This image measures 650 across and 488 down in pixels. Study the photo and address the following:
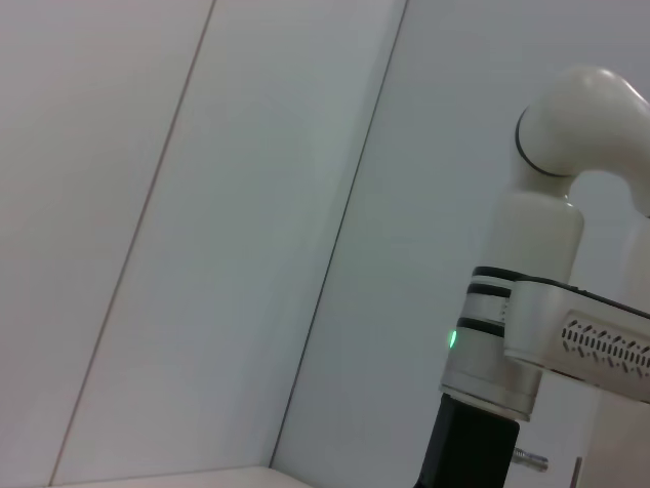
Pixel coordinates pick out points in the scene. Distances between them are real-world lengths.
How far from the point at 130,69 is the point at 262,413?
0.498m

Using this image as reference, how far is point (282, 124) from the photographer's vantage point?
0.751 m

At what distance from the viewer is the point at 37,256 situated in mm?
505

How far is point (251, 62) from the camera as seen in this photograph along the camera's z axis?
0.680m

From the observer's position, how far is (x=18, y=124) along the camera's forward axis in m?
0.469

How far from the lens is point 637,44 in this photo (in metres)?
0.787

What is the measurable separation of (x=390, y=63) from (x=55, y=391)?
2.138 ft

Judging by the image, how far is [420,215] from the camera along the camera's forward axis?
87.1cm

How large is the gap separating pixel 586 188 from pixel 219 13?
18.97 inches

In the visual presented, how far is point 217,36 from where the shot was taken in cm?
62.9

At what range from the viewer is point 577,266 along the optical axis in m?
0.768

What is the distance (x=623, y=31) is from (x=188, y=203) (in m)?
0.585

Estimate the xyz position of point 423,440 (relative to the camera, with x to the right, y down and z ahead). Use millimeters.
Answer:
(127, 253, 809)

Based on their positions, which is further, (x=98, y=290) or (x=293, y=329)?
(x=293, y=329)

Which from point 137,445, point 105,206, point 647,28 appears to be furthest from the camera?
point 647,28

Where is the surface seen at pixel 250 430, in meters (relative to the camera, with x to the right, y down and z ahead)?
(-0.099, 0.249, 0.834)

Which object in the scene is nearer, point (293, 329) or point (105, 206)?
point (105, 206)

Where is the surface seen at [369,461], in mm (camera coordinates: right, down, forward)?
(59, 290, 836)

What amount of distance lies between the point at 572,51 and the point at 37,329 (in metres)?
0.710

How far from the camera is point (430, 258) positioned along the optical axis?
2.796 ft

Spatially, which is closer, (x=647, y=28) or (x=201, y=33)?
(x=201, y=33)

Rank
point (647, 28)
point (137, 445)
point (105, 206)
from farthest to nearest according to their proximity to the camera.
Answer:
point (647, 28) > point (137, 445) > point (105, 206)

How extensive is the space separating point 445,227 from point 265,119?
0.293 m
